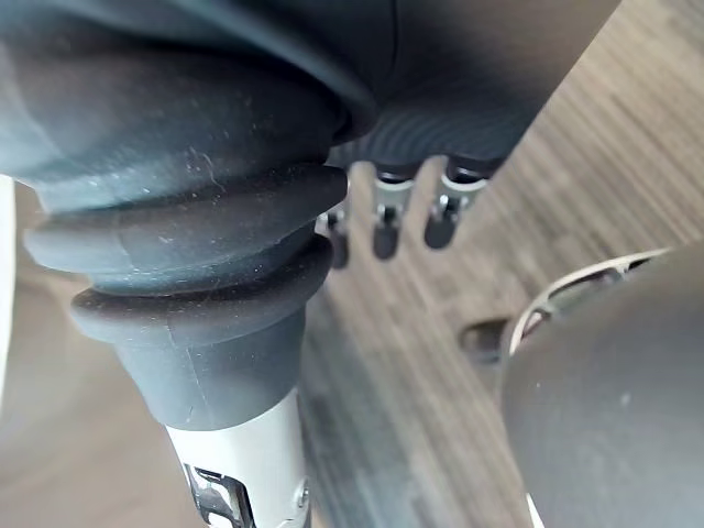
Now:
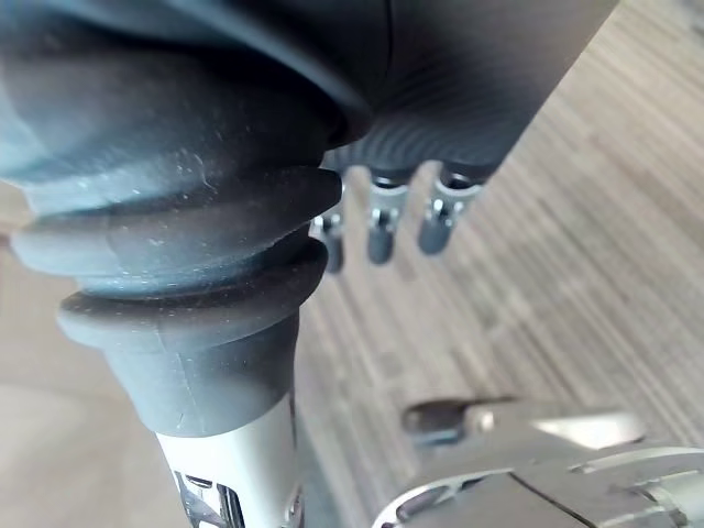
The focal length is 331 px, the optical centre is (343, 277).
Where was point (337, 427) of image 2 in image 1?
[390, 350]
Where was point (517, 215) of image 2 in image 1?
[586, 119]
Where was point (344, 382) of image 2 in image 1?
[396, 307]
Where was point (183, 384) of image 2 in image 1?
on the gripper
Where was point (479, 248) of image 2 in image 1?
[541, 159]
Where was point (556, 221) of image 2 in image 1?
[630, 124]
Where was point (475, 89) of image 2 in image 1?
on the gripper
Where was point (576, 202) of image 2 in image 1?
[653, 102]
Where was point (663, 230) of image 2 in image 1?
out of view
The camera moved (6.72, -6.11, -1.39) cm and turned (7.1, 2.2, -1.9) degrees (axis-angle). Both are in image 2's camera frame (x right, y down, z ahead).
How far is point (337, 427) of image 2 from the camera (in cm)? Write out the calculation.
Same point in image 1: (390, 350)
Lens distortion: small
Without the rotation = (390, 350) rotated by (-7.1, -2.2, 1.9) degrees = (375, 395)
Disparity in x = 375 − 337 = 38 px
Pixels from centre = 375 − 343 = 32 px
Depth = (focal length × move right − pixels from centre × move ahead) ÷ disparity = (331 × 6.72 − 32 × (-1.39)) ÷ 38 = (2224.32 − (-44.48)) ÷ 38 = 2268.8 ÷ 38 = 59.7 cm
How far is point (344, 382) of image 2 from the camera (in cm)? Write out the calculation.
Same point in image 1: (396, 307)
Lens distortion: small
Without the rotation = (396, 307) rotated by (-7.1, -2.2, 1.9) degrees = (382, 350)
Disparity in x = 382 − 344 = 38 px
Pixels from centre = 382 − 343 = 39 px
Depth = (focal length × move right − pixels from centre × move ahead) ÷ disparity = (331 × 6.72 − 39 × (-1.39)) ÷ 38 = (2224.32 − (-54.21)) ÷ 38 = 2278.53 ÷ 38 = 60.0 cm
